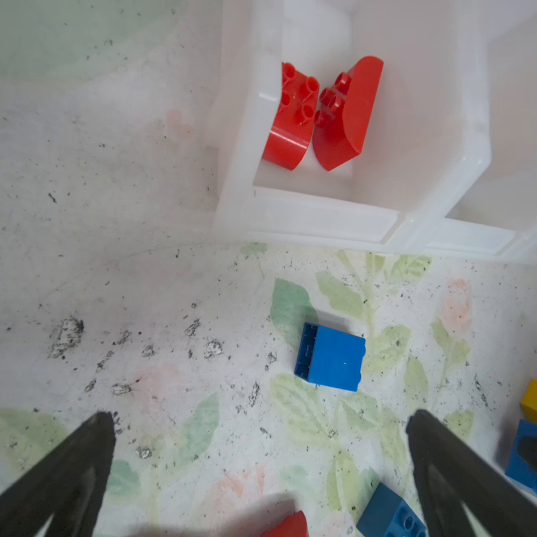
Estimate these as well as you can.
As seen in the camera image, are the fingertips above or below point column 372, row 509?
above
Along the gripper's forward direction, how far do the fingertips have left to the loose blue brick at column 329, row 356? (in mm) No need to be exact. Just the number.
72
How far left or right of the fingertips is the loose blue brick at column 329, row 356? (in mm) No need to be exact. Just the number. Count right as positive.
38
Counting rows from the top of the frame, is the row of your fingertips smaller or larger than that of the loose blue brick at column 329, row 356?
larger
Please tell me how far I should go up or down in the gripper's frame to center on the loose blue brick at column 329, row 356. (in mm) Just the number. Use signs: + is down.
39
